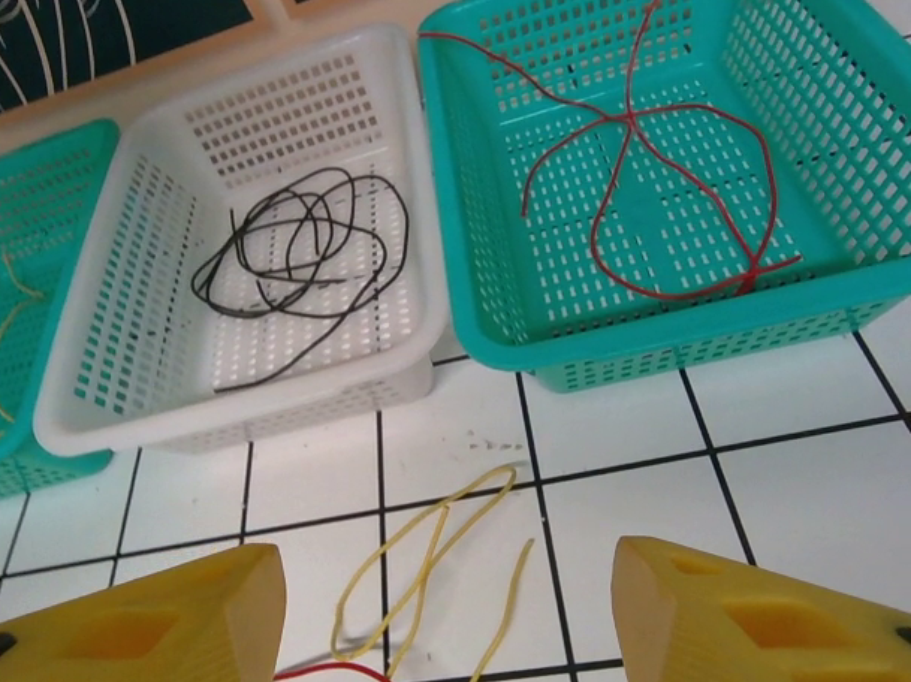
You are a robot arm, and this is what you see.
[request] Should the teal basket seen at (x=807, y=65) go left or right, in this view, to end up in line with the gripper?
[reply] Left.
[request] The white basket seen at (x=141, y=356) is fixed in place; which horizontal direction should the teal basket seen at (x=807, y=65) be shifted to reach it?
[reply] Left.
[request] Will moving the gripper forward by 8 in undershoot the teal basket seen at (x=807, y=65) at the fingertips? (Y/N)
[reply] Y.
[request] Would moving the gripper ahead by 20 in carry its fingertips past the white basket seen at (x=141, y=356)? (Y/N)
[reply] Y.
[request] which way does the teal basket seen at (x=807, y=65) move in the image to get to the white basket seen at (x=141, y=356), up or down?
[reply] Down.
